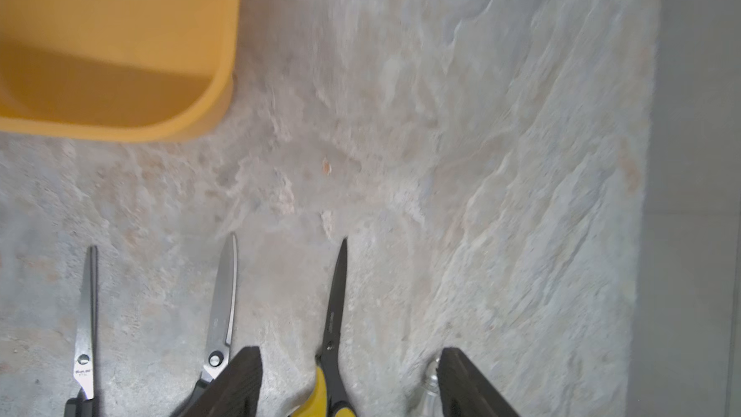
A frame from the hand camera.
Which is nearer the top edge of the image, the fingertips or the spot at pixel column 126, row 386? The fingertips are closer to the top edge than the spot at pixel column 126, row 386.
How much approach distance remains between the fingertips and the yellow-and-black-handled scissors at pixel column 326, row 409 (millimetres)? Roughly 64 millimetres ahead of the tips.
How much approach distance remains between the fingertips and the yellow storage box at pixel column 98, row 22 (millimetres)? Roughly 154 millimetres ahead of the tips.
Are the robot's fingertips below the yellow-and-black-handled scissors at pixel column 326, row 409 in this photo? No.
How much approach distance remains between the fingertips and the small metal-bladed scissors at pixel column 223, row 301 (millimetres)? Roughly 89 millimetres ahead of the tips.
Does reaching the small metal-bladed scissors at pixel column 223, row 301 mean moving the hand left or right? My answer: left.
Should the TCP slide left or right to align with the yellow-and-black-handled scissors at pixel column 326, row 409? For the yellow-and-black-handled scissors at pixel column 326, row 409, it's left.
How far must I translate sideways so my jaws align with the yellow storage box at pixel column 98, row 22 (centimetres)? 17.2 centimetres to the left to line up with the yellow storage box at pixel column 98, row 22.
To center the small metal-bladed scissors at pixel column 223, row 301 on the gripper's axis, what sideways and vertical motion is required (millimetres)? Aligning the claw with the small metal-bladed scissors at pixel column 223, row 301 in gripper coordinates takes 95 millimetres to the left and 69 millimetres down.
